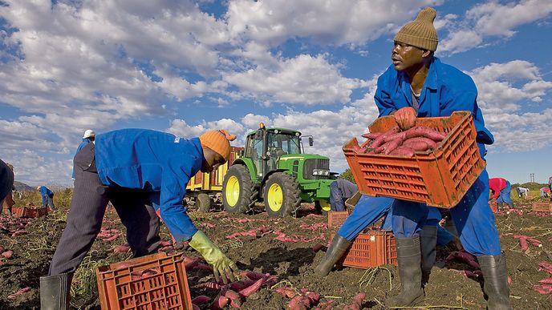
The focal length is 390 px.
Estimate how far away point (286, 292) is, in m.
2.94
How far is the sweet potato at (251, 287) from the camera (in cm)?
290.9
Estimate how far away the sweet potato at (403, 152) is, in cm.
233.9
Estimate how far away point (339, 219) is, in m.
5.94
